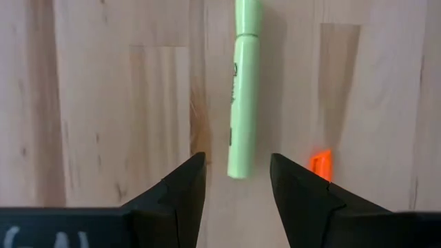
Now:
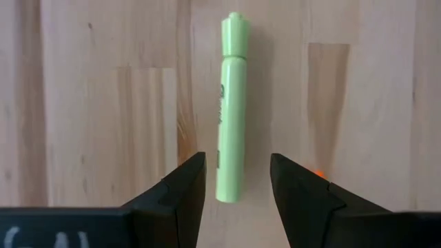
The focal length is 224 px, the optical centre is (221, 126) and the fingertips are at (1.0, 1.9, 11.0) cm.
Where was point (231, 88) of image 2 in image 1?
[244, 67]
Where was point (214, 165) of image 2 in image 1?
[227, 142]
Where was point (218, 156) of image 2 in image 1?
[231, 133]
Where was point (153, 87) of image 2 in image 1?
[166, 67]
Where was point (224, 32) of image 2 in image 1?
[238, 10]
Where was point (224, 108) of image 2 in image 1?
[237, 87]
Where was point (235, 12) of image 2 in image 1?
out of view
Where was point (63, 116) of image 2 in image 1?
[77, 93]
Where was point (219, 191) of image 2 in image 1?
[231, 167]
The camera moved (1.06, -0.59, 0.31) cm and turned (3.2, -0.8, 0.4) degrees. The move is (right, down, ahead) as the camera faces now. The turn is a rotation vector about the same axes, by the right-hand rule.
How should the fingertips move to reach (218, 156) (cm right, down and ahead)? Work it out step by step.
Match in image 1: (231, 133)
Lens distortion: small
With the camera's turn undone = (231, 133) rotated by (-3.2, 0.8, -0.4) degrees = (234, 145)
Shift in x = 234 - 218 = 16 px
Pixels from centre = 234 - 221 = 13 px
Depth = (focal length * move right - pixels from centre * move ahead) / shift = (224 * 1.06 - 13 * 0.31) / 16 = (237.44 - 4.03) / 16 = 233.41 / 16 = 14.6 cm
Right of the camera = (x - centre x) * depth / focal length = (218 - 221) * 14.6 / 224 = -0.2 cm
Down from the camera = (y - centre y) * depth / focal length = (156 - 126) * 14.6 / 224 = 2.0 cm
Offset = (right, down, depth) - fingertips = (-0.2, 2.0, 14.6) - (1.0, 1.9, 11.0) = (-1.2, 0.1, 3.6) cm
If I closed now, would that point be between the fingertips? no
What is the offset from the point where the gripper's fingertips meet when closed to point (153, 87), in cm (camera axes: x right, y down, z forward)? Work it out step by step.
Match in image 1: (166, 67)
Lens distortion: small
With the camera's turn undone = (166, 67) rotated by (-3.2, 0.8, -0.4) degrees = (170, 81)
Shift in x = 170 - 153 = 17 px
Pixels from centre = 170 - 221 = -51 px
Depth = (focal length * move right - pixels from centre * move ahead) / shift = (224 * 1.06 - (-51) * 0.31) / 17 = (237.44 - (-15.81)) / 17 = 253.25 / 17 = 14.9 cm
Right of the camera = (x - centre x) * depth / focal length = (153 - 221) * 14.9 / 224 = -4.5 cm
Down from the camera = (y - centre y) * depth / focal length = (87 - 126) * 14.9 / 224 = -2.6 cm
Offset = (right, down, depth) - fingertips = (-4.5, -2.6, 14.9) - (1.0, 1.9, 11.0) = (-5.5, -4.5, 3.9) cm
If I closed now, would that point be between the fingertips? no
